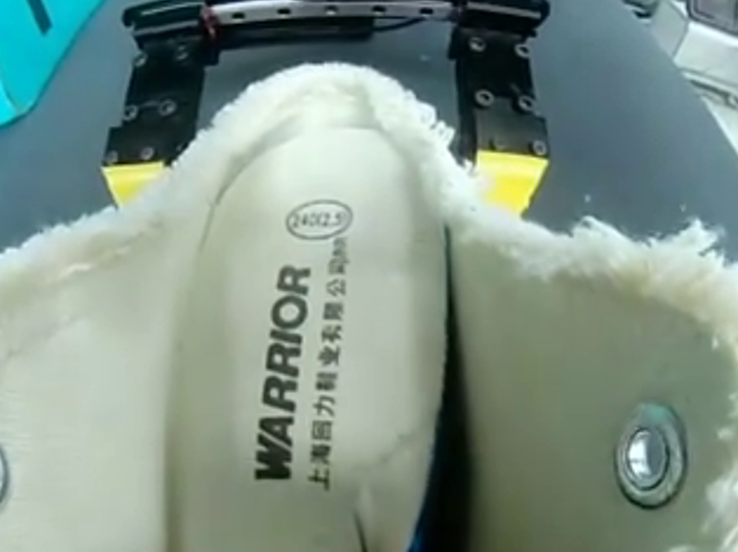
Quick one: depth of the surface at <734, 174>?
About 0.199 m from the camera.

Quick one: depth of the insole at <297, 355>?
About 0.109 m from the camera.

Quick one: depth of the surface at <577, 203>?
About 0.176 m from the camera.

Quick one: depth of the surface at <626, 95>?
About 0.222 m from the camera.

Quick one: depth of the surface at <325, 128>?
About 0.140 m from the camera.

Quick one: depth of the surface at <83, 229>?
About 0.070 m from the camera.

